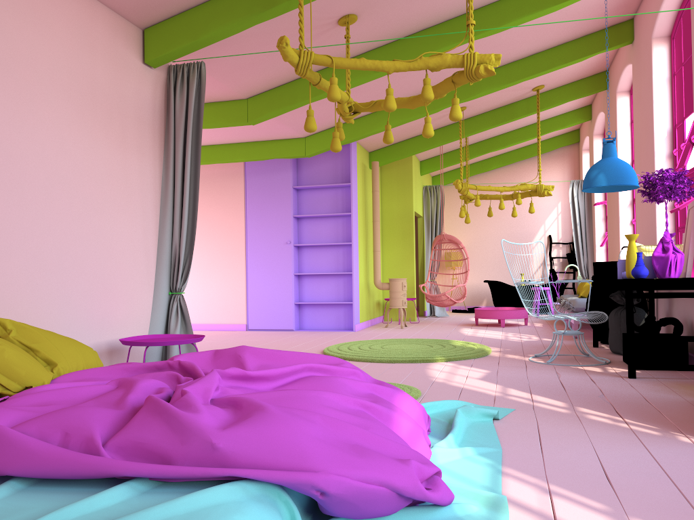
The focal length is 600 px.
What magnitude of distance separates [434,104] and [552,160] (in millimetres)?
6559

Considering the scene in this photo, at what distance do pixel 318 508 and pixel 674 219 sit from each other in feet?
19.8

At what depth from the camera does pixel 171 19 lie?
4.87 metres

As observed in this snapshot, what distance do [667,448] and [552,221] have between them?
37.8ft

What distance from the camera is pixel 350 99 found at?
513cm

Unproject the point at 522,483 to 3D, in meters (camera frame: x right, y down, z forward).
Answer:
(0.73, 0.90, 2.51)

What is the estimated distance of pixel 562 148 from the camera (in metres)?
13.8

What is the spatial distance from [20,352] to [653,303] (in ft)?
20.9

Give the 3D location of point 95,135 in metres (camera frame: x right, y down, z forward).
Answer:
(-1.82, -0.95, 4.36)

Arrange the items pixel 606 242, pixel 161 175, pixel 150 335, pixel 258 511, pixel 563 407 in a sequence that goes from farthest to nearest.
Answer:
pixel 606 242 > pixel 161 175 > pixel 150 335 > pixel 563 407 > pixel 258 511

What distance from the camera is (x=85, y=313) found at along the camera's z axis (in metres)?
4.22

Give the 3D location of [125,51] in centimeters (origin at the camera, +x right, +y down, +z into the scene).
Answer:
(-174, -169, 472)

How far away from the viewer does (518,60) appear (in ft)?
26.5

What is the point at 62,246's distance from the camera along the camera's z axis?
402 cm

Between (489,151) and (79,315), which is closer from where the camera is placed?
(79,315)

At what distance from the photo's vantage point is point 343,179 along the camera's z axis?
976 cm

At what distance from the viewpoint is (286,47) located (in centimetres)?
416

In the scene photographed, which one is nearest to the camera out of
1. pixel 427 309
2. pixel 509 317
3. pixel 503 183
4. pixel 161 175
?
pixel 161 175

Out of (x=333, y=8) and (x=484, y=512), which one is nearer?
(x=484, y=512)

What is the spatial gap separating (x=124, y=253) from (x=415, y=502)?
10.9 ft

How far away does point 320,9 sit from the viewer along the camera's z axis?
5387 millimetres

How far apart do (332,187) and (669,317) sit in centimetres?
559

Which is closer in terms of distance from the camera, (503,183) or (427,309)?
(427,309)
